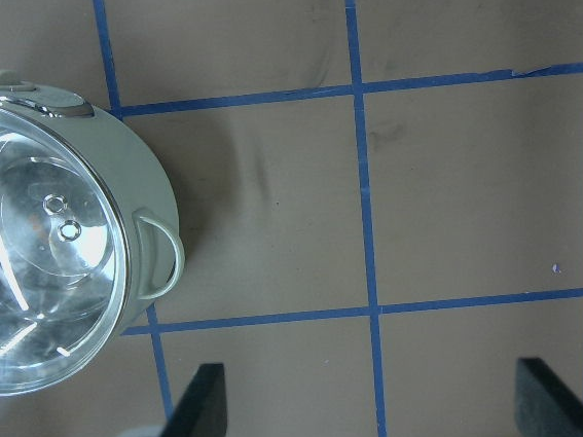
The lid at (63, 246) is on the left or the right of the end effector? left
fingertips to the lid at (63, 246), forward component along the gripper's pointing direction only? 289 millimetres
